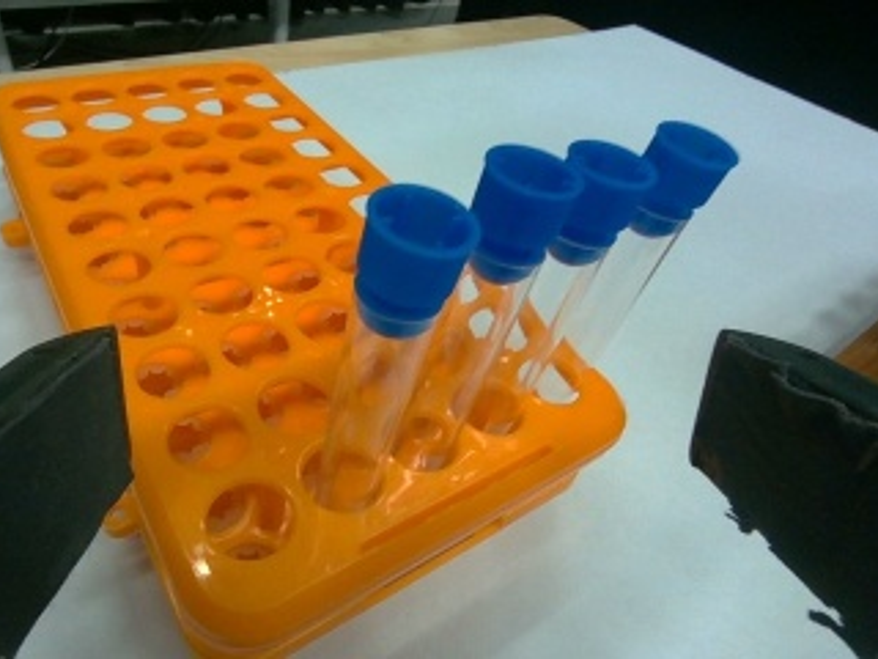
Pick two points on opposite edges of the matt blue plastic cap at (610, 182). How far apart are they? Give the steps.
Real span ≈ 1.8 cm
Opposite edges: (605, 245), (614, 146)
Apparent span = sqrt((614 - 605)^2 + (245 - 146)^2) = 99 px
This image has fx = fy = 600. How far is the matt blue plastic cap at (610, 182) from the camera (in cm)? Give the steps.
Distance from the camera = focal length * real span / apparent span = 600 * 1.8 / 99 = 10.9 cm
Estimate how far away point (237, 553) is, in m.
0.12
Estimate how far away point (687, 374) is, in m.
0.24
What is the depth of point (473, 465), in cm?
14.1
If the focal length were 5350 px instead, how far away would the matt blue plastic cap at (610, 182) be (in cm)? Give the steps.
Distance from the camera = focal length * real span / apparent span = 5350 * 1.8 / 99 = 97.3 cm
